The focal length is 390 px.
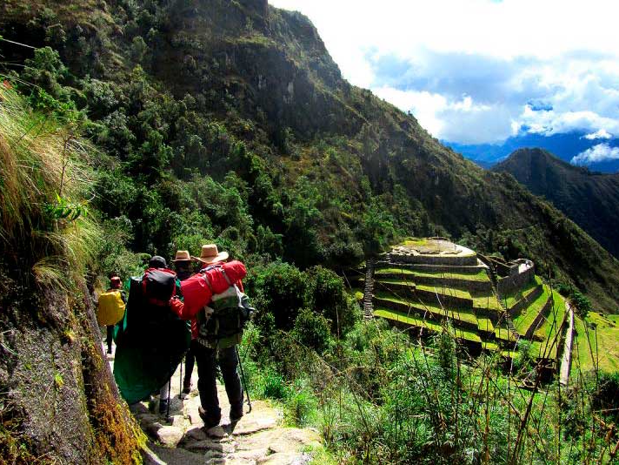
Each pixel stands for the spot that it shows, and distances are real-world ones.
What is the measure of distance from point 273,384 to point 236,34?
6949 cm

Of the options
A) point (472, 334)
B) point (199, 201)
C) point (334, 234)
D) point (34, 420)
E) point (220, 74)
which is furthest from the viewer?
point (220, 74)

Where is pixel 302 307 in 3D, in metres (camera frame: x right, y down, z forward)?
(-0.31, 3.34, 17.24)

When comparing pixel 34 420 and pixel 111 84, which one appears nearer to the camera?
pixel 34 420

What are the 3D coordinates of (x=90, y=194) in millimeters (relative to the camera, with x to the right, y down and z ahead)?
(-1429, -248, 2591)

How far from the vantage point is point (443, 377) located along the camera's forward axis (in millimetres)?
2387

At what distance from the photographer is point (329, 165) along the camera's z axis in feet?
195

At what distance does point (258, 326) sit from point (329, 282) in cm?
596

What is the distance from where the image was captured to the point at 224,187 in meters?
40.9

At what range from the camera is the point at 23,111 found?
2.07 m

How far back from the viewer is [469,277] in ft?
97.6

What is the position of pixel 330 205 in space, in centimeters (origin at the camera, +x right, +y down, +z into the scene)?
(274, -346, 4887)

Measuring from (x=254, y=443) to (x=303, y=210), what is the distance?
133 feet

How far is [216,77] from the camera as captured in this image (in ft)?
185

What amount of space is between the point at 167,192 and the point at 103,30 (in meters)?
26.9

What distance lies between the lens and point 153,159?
3278cm

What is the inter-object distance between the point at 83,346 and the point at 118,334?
136 centimetres

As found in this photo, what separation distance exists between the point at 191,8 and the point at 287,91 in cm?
1855

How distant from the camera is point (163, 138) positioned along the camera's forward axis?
3982 centimetres

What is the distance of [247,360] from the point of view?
6.04 m

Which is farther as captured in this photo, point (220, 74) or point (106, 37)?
point (220, 74)

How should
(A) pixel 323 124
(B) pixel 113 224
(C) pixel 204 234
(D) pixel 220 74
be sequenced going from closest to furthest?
(B) pixel 113 224, (C) pixel 204 234, (D) pixel 220 74, (A) pixel 323 124

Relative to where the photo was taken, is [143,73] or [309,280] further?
[143,73]
